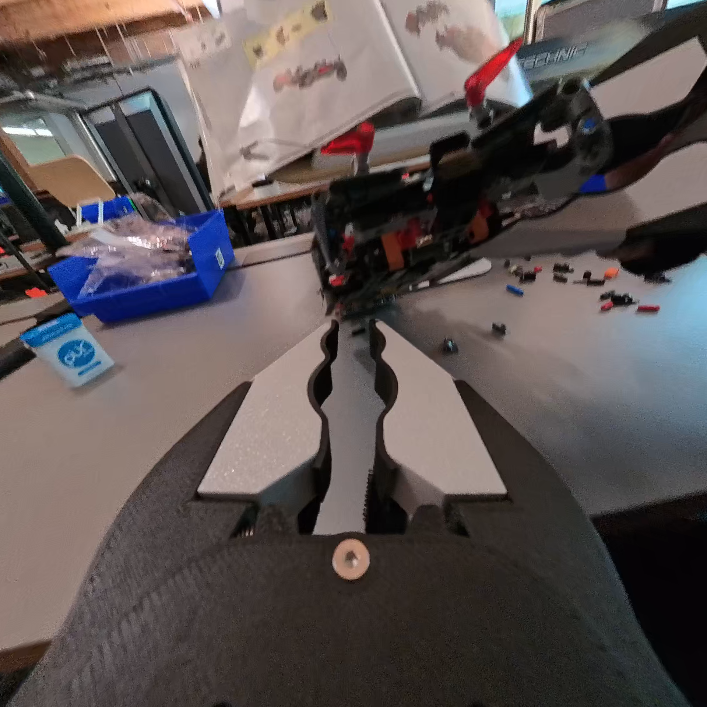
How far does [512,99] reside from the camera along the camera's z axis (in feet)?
1.081

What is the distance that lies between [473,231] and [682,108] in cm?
8.9

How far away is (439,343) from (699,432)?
18.2 cm

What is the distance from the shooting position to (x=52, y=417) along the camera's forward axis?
316 millimetres

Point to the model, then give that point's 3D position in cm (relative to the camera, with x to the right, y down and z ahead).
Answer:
[401,229], at (2.1, -5.5, 13.1)

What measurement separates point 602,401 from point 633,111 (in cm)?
17.1

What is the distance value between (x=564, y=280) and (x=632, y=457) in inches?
9.58

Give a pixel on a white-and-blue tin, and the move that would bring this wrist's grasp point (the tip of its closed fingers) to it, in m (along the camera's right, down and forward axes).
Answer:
(69, 352), offset (-0.326, 0.014, 0.188)

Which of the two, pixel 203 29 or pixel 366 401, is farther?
pixel 203 29

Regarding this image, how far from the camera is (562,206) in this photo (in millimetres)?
139

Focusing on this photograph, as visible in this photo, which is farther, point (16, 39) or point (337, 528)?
point (16, 39)

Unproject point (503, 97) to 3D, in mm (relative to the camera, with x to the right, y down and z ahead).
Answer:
(163, -279, 323)

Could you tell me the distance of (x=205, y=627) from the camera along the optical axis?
0.042 metres

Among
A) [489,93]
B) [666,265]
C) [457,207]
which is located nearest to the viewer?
[457,207]

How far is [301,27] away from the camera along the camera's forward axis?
32.3 cm

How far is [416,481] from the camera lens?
65 millimetres

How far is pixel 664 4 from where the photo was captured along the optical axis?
64.4cm

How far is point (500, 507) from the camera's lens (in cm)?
6.1

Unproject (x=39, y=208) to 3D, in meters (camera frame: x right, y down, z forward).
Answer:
(-0.812, -0.374, 0.768)
